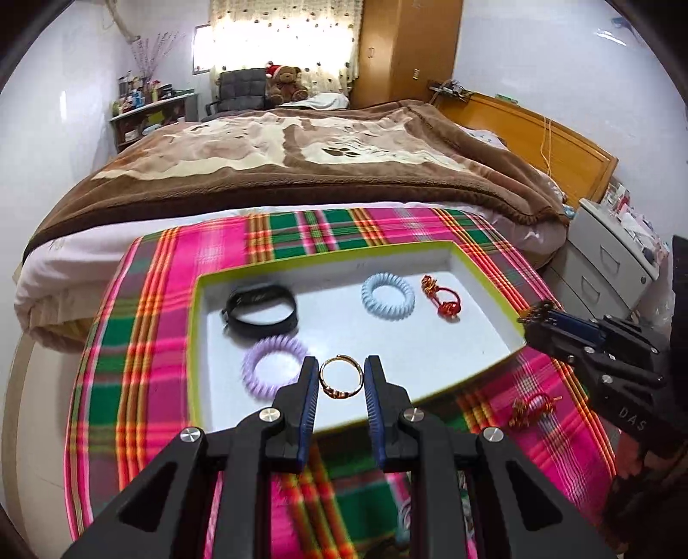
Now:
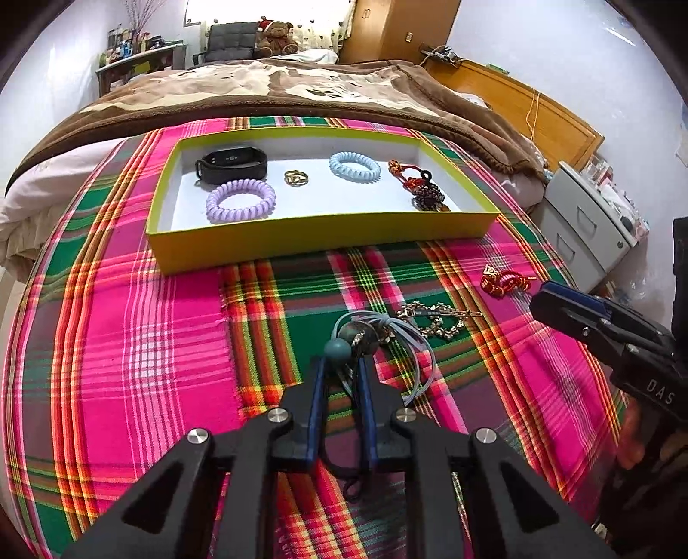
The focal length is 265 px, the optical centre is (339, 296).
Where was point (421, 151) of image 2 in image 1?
[454, 256]
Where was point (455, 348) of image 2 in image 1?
hidden
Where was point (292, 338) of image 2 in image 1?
[343, 513]
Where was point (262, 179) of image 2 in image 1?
[294, 330]
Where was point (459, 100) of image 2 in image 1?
[475, 143]
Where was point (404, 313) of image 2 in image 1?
hidden
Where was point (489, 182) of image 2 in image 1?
[520, 268]
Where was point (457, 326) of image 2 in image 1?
hidden
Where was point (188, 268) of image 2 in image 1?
hidden
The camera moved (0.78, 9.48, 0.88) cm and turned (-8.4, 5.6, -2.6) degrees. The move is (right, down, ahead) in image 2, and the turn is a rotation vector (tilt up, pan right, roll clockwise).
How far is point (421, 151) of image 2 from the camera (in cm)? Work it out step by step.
Match in image 1: (454, 256)
Lens distortion: too large to triangulate
Depth by eye ≈ 28.2 cm
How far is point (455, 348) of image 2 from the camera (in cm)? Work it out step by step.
Match in image 1: hidden, so can't triangulate
Depth by eye ≈ 15.1 cm
